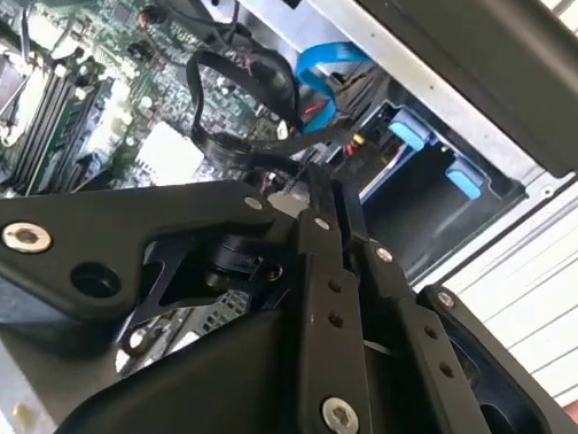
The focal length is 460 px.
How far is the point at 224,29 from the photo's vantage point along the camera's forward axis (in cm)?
31.7

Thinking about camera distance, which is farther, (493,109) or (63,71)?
(63,71)

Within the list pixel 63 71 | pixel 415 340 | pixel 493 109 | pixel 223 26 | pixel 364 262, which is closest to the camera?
pixel 415 340

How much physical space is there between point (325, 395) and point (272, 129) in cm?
29.3

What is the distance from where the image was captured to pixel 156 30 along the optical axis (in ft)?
1.082

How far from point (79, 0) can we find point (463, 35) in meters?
0.296

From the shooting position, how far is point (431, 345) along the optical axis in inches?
3.47

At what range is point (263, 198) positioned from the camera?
0.391ft

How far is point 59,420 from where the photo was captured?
0.063m

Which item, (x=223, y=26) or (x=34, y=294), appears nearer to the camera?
(x=34, y=294)

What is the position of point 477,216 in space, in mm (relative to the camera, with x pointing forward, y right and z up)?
(201, 86, 0)

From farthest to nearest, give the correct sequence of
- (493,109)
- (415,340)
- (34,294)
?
(493,109) → (415,340) → (34,294)

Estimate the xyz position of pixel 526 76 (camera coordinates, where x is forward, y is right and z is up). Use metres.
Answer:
(0.152, 0.083, 0.049)

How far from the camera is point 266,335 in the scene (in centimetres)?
8.3

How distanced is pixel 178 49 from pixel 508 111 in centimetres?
25.0

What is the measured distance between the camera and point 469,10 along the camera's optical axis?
0.483ft

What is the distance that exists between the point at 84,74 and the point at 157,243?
0.318 meters

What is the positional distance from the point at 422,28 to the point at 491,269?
28.4 cm

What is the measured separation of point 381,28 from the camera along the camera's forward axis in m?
0.156

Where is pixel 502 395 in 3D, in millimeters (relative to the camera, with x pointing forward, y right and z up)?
(96, 47, -39)

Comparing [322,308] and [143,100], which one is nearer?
[322,308]

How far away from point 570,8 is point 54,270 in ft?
1.052

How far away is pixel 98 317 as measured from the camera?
68 mm
